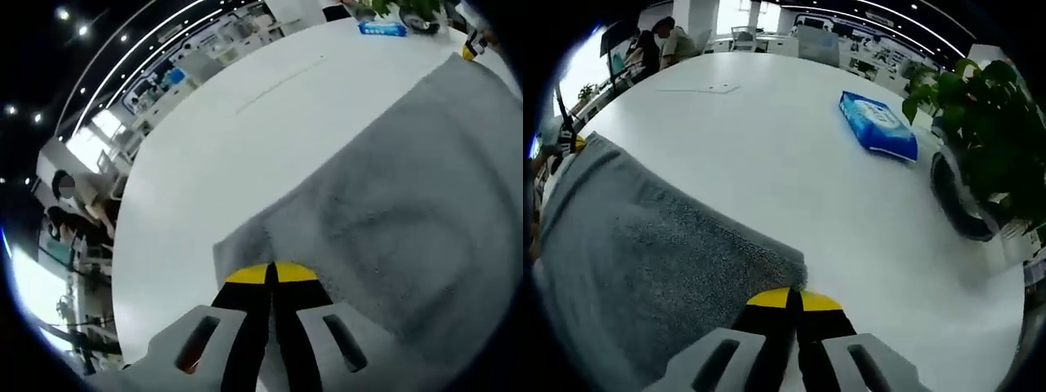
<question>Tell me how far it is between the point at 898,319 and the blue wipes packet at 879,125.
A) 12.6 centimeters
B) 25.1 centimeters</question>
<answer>B)</answer>
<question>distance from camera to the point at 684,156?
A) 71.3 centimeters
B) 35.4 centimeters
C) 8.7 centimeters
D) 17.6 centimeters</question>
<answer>D)</answer>
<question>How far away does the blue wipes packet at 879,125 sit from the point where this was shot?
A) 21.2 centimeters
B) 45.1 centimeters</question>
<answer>A)</answer>
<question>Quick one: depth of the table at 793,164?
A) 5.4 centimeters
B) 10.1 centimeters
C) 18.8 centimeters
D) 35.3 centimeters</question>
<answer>C)</answer>
